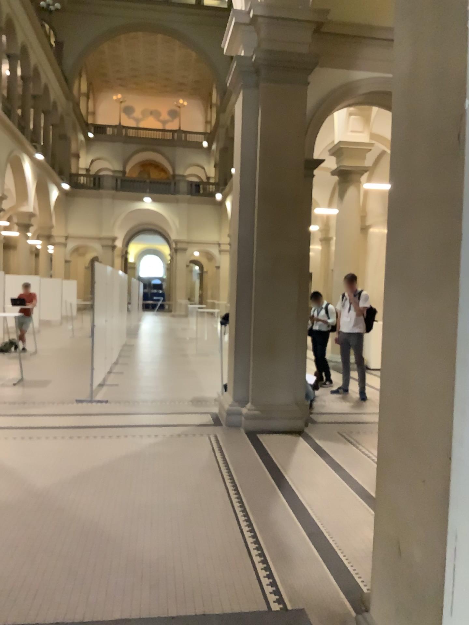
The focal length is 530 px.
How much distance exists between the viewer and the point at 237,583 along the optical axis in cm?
277

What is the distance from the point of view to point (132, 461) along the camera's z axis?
4.70 m

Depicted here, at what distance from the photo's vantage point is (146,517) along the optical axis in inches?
140

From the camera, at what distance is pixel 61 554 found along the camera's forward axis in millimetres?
3029

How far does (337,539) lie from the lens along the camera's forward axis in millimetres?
3309

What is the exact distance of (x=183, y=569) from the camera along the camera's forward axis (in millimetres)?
2902

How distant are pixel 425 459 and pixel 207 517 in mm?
2254

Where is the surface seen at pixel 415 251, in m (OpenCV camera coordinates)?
(0.63, -0.19, 1.81)

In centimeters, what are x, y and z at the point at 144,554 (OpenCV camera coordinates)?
(-52, 144, 306)

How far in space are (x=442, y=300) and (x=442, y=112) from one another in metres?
0.59

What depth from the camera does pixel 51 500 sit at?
377 centimetres

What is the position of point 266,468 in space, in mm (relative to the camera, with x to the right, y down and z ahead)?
(288, 1437, 4633)

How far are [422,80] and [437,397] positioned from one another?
1064 mm

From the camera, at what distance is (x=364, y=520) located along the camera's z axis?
3.62m

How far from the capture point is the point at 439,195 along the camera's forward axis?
1671 millimetres

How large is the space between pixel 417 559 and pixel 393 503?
0.23 meters
